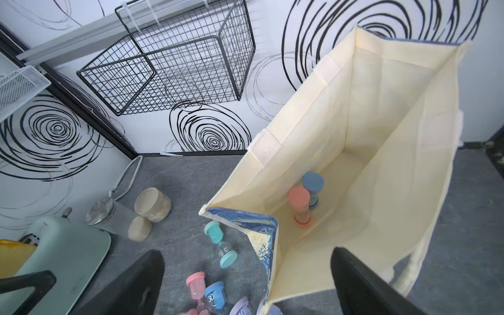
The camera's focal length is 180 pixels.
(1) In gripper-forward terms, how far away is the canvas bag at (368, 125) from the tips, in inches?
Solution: Still 11.8 in.
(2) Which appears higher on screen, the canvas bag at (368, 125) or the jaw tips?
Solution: In the picture, the canvas bag at (368, 125) appears higher than the jaw tips.
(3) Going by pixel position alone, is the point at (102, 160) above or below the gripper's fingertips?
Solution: In the frame, the point at (102, 160) is above the gripper's fingertips.
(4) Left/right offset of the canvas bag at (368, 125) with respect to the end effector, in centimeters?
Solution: Maybe 25.3 cm right.
